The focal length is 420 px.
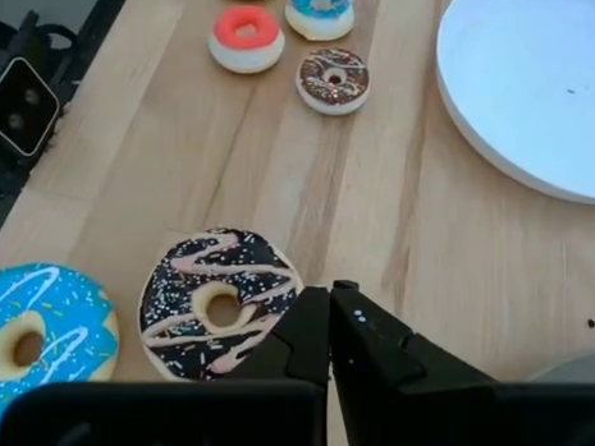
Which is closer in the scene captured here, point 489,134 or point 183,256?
point 183,256

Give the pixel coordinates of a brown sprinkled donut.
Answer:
(284,300)

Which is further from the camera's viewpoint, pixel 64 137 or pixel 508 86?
pixel 508 86

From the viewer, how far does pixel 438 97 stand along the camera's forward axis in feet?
0.934

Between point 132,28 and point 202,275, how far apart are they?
0.652 feet

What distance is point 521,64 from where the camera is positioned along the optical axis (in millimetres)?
296

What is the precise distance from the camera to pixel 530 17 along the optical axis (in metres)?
0.310

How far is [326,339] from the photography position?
73 millimetres

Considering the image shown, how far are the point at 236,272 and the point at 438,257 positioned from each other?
0.117m

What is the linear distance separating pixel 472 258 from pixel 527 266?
0.032 m

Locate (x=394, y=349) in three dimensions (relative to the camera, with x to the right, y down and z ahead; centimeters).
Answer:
(1.6, 2.0, 6.7)

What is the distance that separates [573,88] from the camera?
29.1 centimetres

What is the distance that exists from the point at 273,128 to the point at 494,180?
0.143m

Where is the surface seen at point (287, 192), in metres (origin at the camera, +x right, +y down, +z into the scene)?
(-0.006, -0.018, 0.248)

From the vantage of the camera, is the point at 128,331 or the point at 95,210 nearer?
the point at 128,331

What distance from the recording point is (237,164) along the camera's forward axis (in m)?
0.253

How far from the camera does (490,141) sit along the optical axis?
248 millimetres

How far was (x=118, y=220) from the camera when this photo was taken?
23.3 cm

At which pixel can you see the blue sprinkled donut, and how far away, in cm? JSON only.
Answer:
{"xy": [17, 341], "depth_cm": 19.1}
